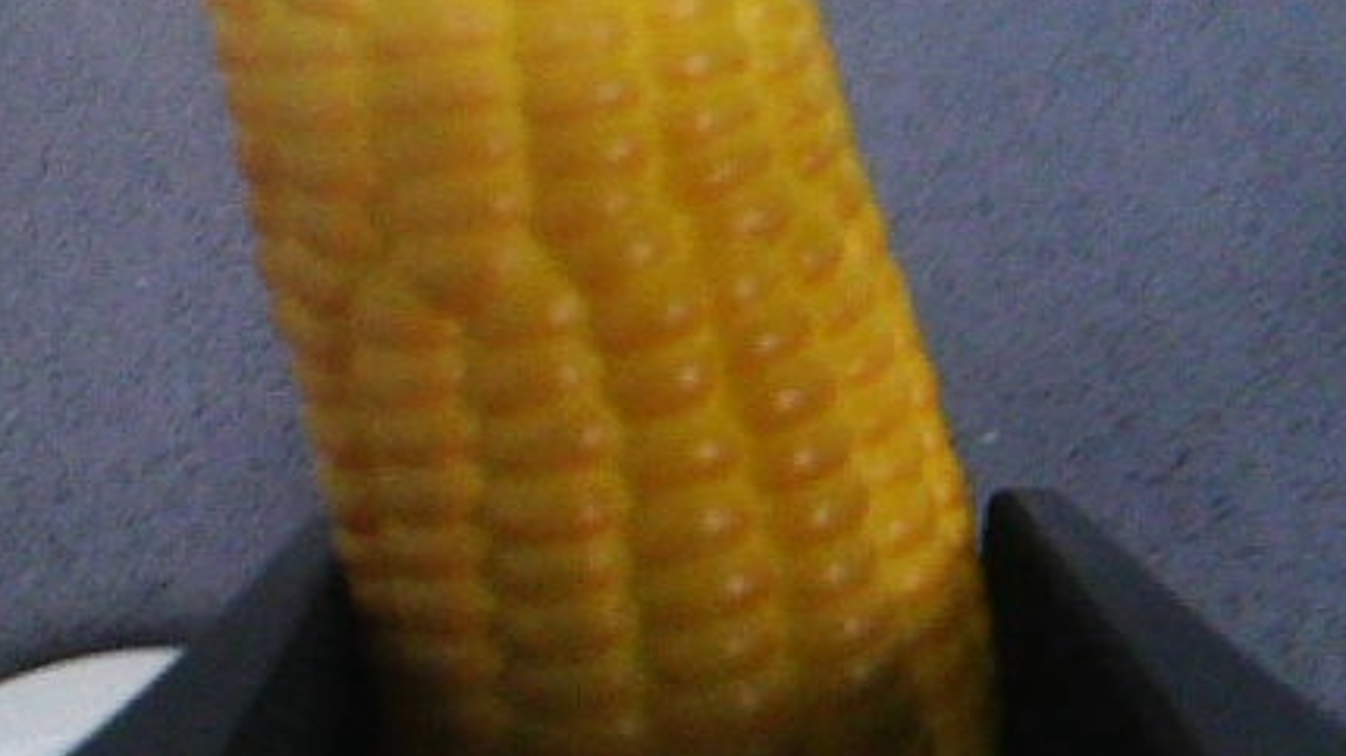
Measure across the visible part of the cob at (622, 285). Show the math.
Actual size: about 4.0 cm
Opposite edges: (296, 365), (884, 222)
Size in the image = sqrt((884 - 296)^2 + (365 - 222)^2) = 605 px
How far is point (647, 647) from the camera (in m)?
0.094
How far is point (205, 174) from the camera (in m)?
0.497
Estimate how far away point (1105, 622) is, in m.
0.094
